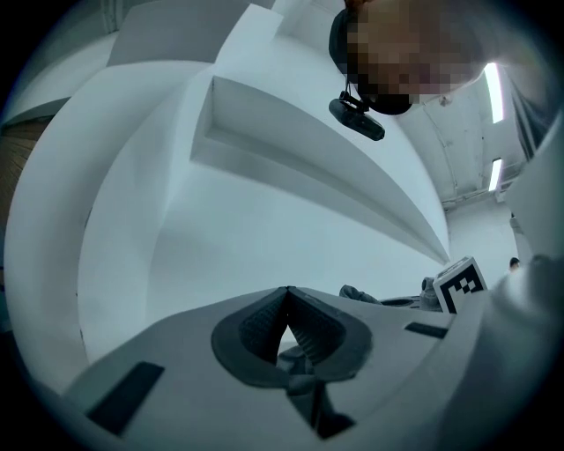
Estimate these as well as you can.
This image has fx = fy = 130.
- how far away is the point at x=242, y=223 from the camera in this shot
[a] 18.9 centimetres
[b] 32.3 centimetres
- b
- How much distance separates the camera from the point at x=399, y=217?
[a] 68.6 centimetres
[b] 110.3 centimetres
- a
- Along the viewing direction, how far away is the point at x=378, y=281?
[a] 156.0 centimetres
[b] 89.7 centimetres
[c] 51.5 centimetres
[d] 29.6 centimetres
- c
- Could you check which is nearer to the camera, the point at x=223, y=250 or the point at x=300, y=272?
[a] the point at x=223, y=250
[b] the point at x=300, y=272
- a
- How far off is the point at x=211, y=299 from whoever took this picture?
[a] 25.7 centimetres
[b] 43.2 centimetres
- a
- Estimate how far from the lens the point at x=205, y=158 is.
[a] 30.8 centimetres
[b] 18.9 centimetres
- a
- Can you estimate how far the point at x=242, y=223 is from the point at x=300, y=272?
[a] 6.1 centimetres
[b] 3.3 centimetres
[c] 11.3 centimetres
[d] 20.9 centimetres
- d
